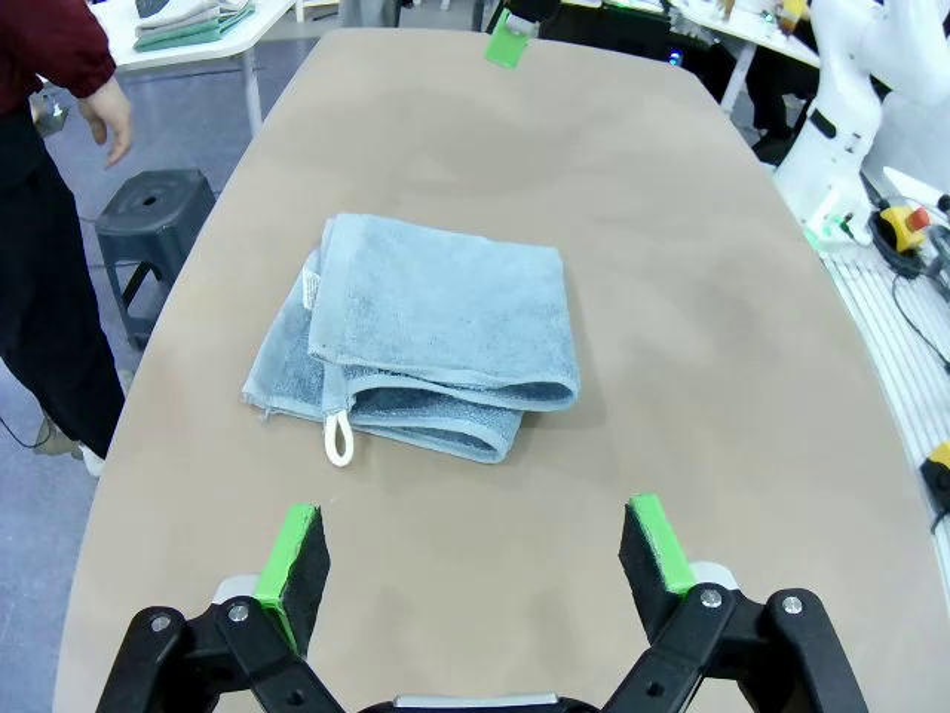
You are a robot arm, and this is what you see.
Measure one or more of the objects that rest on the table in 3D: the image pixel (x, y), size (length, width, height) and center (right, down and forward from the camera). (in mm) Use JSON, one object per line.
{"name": "light blue towel", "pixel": [435, 339], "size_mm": [199, 160, 32], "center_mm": [-35, -22, 350]}

